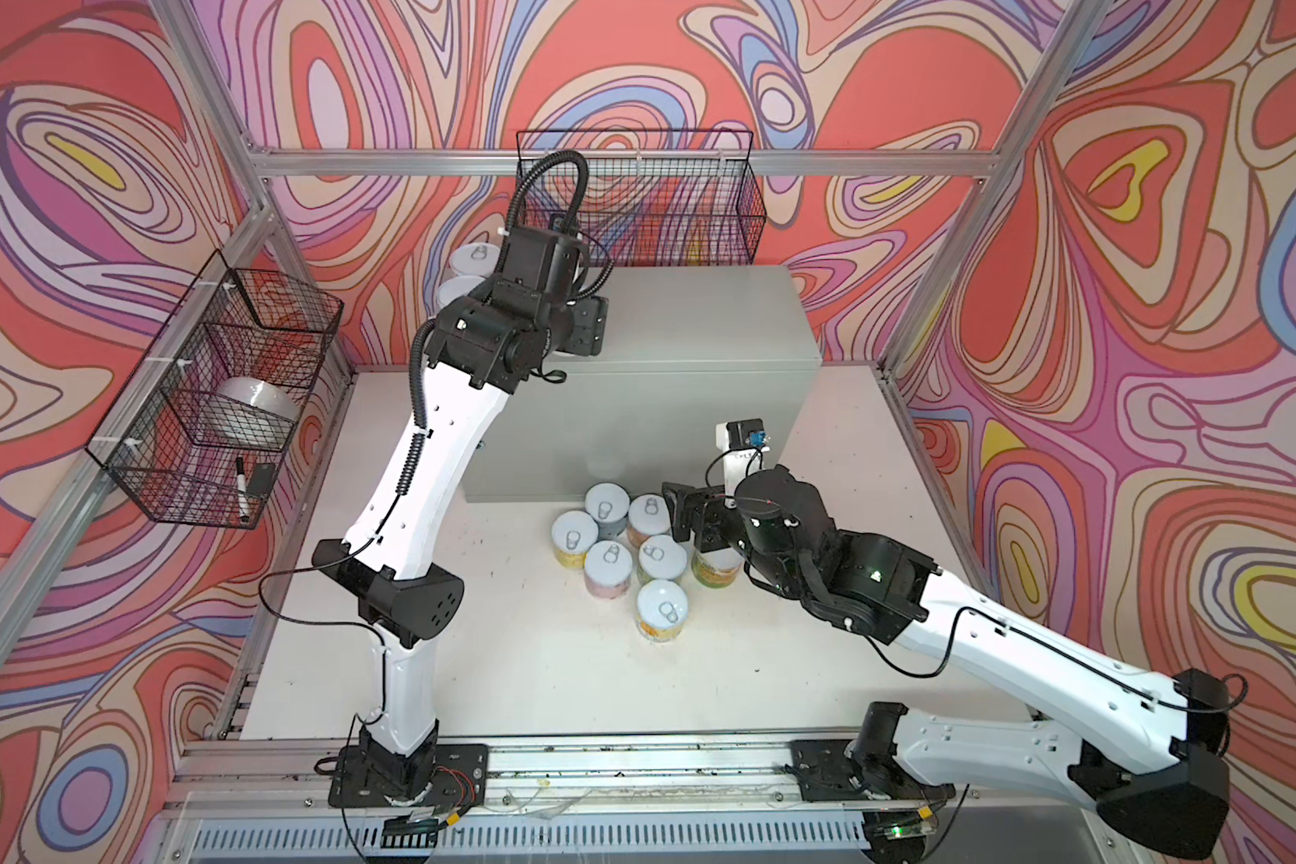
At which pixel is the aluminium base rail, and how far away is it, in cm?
(712, 799), 73.5 cm
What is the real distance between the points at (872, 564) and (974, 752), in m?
0.25
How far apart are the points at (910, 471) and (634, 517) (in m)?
0.56
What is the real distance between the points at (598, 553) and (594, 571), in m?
0.03
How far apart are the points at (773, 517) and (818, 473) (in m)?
0.64
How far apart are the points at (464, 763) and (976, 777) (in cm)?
58.5
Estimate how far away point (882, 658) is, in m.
0.45
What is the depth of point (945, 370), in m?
1.10
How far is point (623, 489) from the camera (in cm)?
96.9
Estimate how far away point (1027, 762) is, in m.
0.52
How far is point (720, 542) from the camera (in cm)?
62.8
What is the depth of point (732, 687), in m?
0.83
